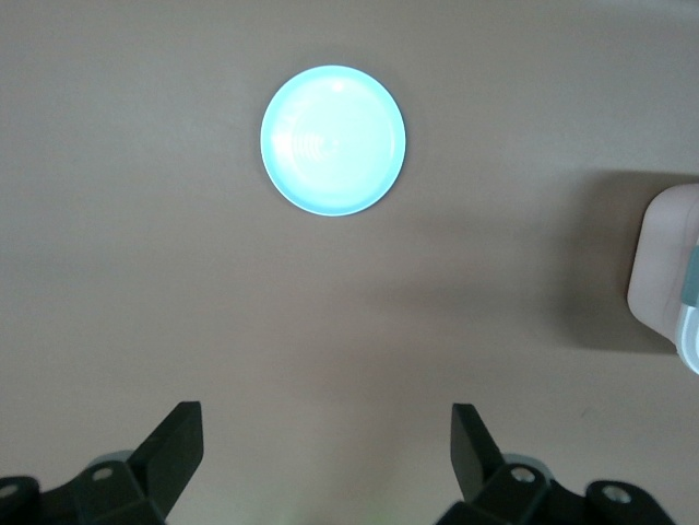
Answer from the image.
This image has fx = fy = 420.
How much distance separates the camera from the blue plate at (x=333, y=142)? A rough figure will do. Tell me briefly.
55 cm.

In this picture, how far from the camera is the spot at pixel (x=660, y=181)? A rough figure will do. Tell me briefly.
57 cm, roughly.

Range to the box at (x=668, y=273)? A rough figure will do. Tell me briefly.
About 50 cm.

